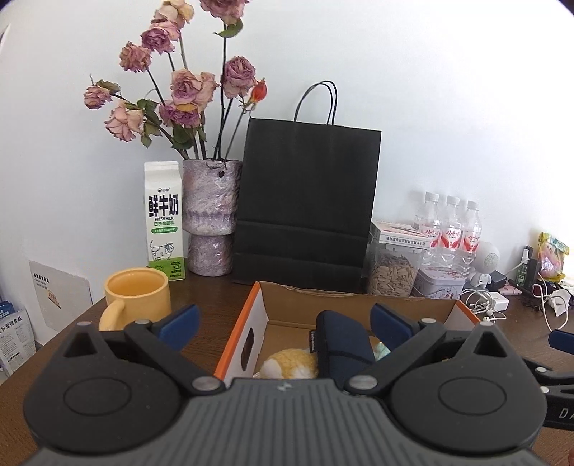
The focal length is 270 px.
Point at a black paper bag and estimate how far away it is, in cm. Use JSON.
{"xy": [307, 177], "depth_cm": 48.4}
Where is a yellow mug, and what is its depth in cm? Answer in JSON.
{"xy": [128, 288], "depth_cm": 34.9}
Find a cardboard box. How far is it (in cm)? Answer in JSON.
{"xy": [278, 316], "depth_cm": 39.9}
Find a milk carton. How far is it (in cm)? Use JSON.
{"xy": [162, 175], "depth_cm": 45.2}
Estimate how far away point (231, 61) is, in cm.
36.5
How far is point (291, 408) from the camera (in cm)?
5.0
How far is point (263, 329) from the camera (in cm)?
36.8
